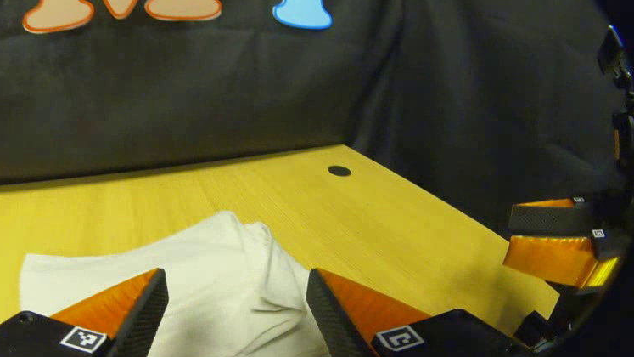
- the surface at (215, 180) distance from viewpoint (cm): 45.5
- camera depth of the surface at (439, 94) (cm): 83.1
- the surface at (279, 64) range from camera (cm): 48.2
- the surface at (450, 40) or the surface at (64, 225) in front: surface at (64, 225)
- the surface at (173, 165) depth (from camera) (cm): 46.4
- camera depth of the surface at (141, 243) (cm): 28.3
